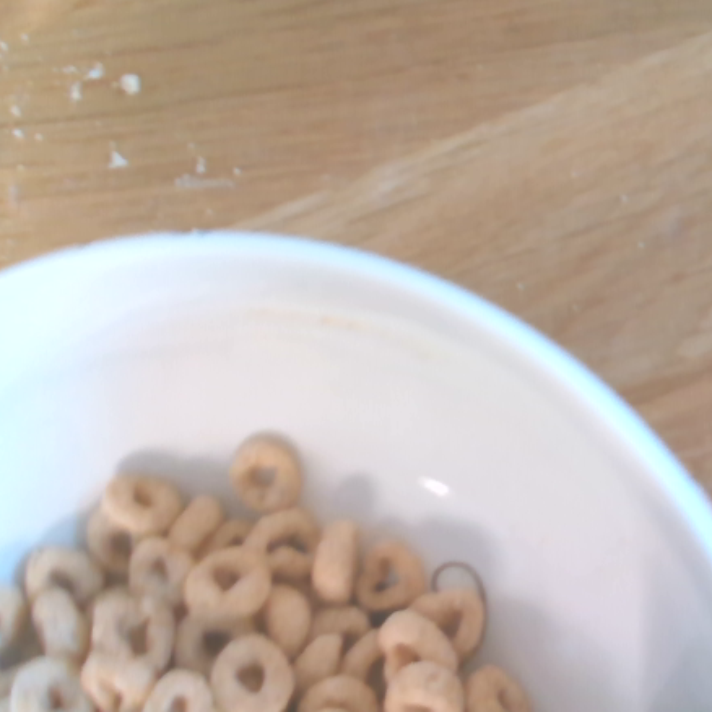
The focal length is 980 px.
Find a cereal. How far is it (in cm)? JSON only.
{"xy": [265, 472], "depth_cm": 16.1}
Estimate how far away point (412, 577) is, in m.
0.16
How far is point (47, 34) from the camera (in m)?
0.19
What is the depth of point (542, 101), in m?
0.17
